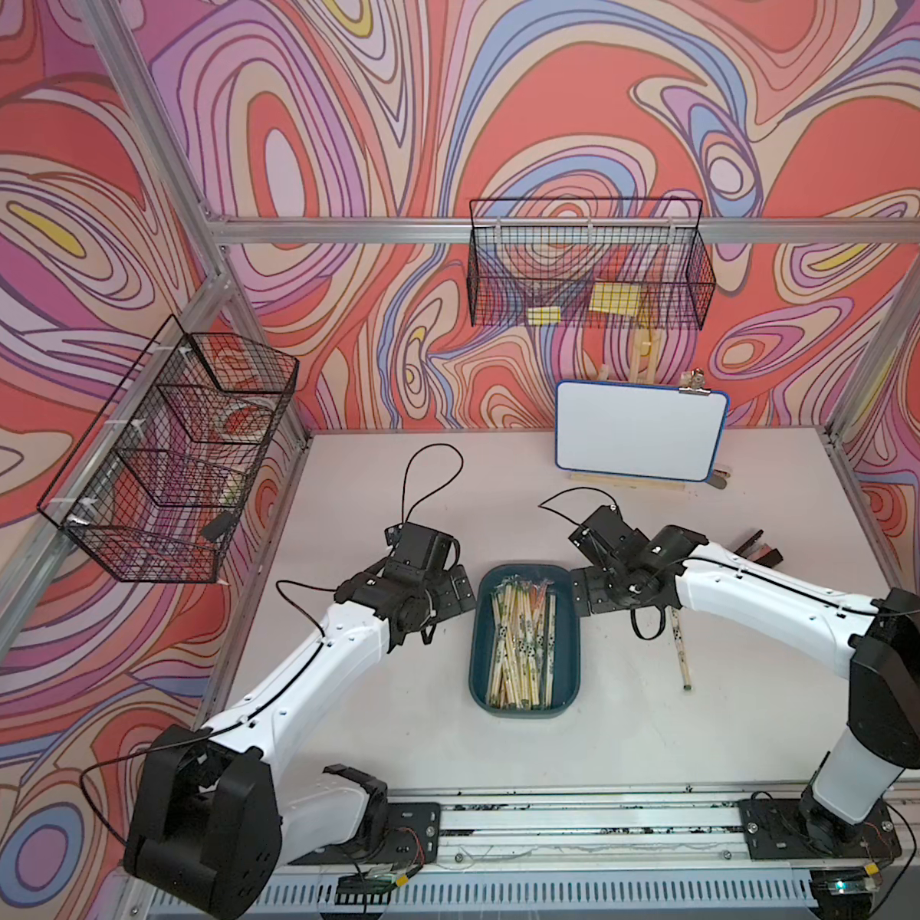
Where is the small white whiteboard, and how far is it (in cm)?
(650, 430), 99.9 cm
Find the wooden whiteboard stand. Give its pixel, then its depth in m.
(643, 357), 0.936 m
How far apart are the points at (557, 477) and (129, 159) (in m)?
0.81
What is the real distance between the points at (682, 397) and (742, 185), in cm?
34.2
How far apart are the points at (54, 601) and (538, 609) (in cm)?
63.1
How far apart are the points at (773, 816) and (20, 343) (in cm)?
106.2
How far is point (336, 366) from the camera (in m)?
1.14
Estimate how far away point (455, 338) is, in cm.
110.1
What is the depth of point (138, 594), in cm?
78.5
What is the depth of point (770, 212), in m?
0.92
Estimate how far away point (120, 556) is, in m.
0.66
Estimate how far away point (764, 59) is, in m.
0.76
